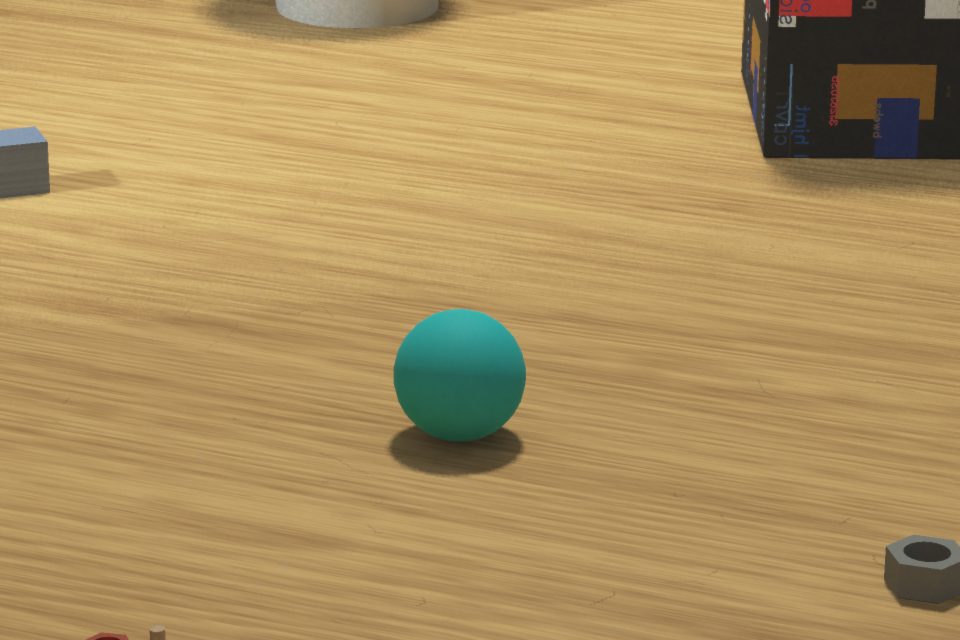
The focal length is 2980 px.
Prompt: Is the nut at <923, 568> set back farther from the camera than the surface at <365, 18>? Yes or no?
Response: no

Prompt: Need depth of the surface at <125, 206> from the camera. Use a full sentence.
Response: In this image, the depth of the surface at <125, 206> is roughly 903 mm.

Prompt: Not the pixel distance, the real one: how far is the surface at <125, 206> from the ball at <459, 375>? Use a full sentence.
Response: distance from the surface at <125, 206> to the ball at <459, 375> is roughly 219 mm

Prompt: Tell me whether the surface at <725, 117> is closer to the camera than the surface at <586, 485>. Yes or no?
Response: no

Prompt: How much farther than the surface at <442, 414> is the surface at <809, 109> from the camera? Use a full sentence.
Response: Taking the surface at <442, 414> as the reference, the surface at <809, 109> is farther away by 225 mm.

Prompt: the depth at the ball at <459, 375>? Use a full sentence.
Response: From where the picture was taken, the ball at <459, 375> is about 716 mm away.

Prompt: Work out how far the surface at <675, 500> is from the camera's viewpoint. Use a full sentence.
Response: The distance from the camera to the surface at <675, 500> is 703 mm.

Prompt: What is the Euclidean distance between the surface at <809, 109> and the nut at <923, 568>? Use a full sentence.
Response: The distance of the surface at <809, 109> from the nut at <923, 568> is about 319 mm.

